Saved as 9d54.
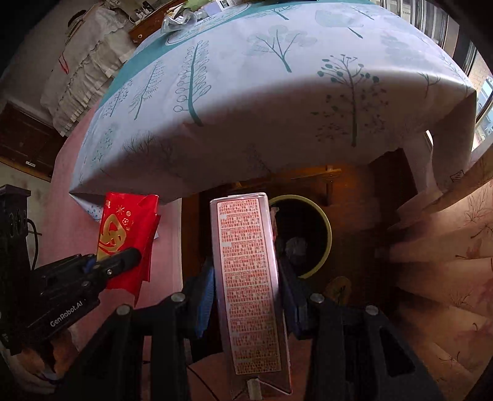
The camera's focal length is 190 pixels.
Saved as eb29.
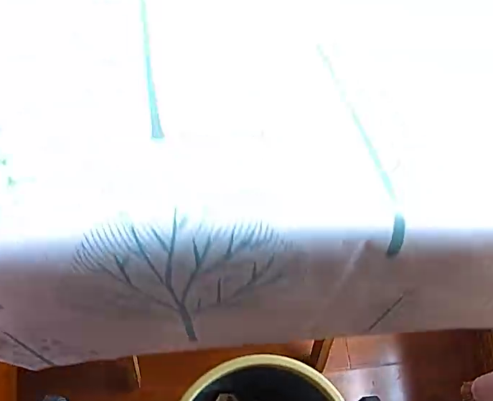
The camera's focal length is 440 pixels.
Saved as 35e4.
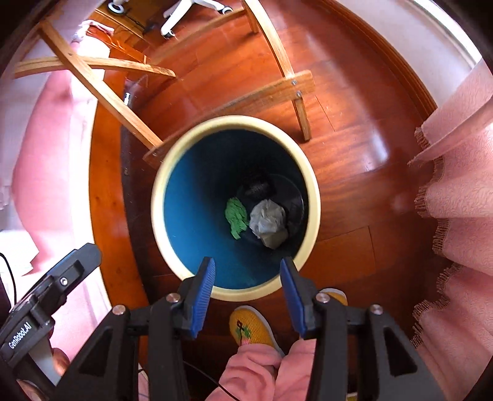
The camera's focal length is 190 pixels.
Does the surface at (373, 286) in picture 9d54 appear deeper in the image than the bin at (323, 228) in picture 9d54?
Yes

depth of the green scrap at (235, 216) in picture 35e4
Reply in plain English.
43.6 centimeters from the camera.

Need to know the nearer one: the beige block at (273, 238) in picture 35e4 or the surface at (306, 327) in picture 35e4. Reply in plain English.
The nearer one is the surface at (306, 327) in picture 35e4.

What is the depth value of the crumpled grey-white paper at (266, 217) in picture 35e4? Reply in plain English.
Depth: 40.3 centimeters.

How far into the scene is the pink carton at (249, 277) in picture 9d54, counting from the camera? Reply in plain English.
About 10.1 centimeters.

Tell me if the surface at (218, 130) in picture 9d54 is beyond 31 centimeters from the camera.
No

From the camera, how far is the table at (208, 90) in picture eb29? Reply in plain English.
Approximately 18.6 centimeters.

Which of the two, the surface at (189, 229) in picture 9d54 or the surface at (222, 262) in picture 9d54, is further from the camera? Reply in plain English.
Probably the surface at (189, 229) in picture 9d54.

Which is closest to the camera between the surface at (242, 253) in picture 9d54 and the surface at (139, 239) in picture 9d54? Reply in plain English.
The surface at (242, 253) in picture 9d54, it seems.

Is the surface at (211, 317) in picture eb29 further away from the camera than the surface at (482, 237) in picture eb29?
Yes

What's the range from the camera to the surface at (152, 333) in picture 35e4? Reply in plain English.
Somewhere near 5.3 centimeters.

